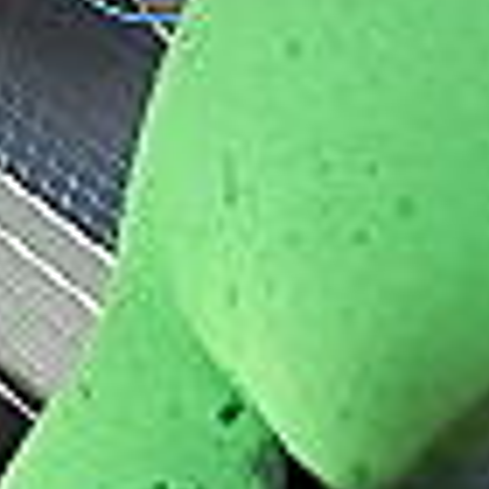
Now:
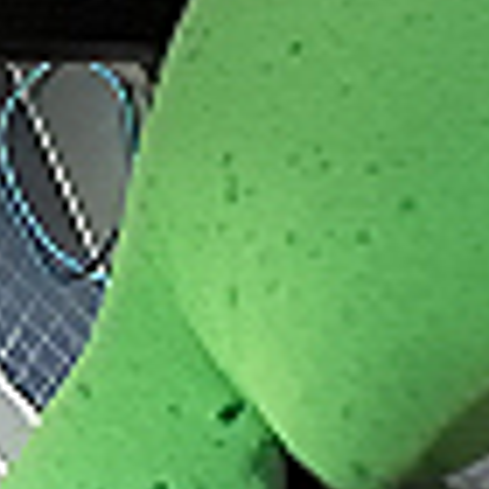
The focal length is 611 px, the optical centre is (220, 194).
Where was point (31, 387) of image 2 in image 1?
[98, 228]
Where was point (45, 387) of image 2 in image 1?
[111, 226]
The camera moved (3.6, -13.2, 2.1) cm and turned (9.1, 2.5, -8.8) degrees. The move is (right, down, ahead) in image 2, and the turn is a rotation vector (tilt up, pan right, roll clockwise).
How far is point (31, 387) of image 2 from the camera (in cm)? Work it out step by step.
Same point in image 1: (98, 228)
Lens distortion: small
Without the rotation = (98, 228) rotated by (-9.1, -2.5, 8.8) degrees = (56, 306)
Shift in y = 306 - 387 = -81 px
Pixels from centre = 306 - 194 = 112 px
Depth = (focal length * move down - pixels from centre * move ahead) / shift = (611 * (-13.2) - 112 * 2.1) / (-81) = (-8065.2 - 235.2) / (-81) = -8300.4 / (-81) = 102.5 cm
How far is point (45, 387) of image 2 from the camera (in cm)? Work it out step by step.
Same point in image 1: (111, 226)
Lens distortion: small
Without the rotation = (111, 226) rotated by (-9.1, -2.5, 8.8) degrees = (70, 305)
Shift in y = 305 - 387 = -82 px
Pixels from centre = 305 - 194 = 111 px
Depth = (focal length * move down - pixels from centre * move ahead) / shift = (611 * (-13.2) - 111 * 2.1) / (-82) = (-8065.2 - 233.1) / (-82) = -8298.3 / (-82) = 101.2 cm
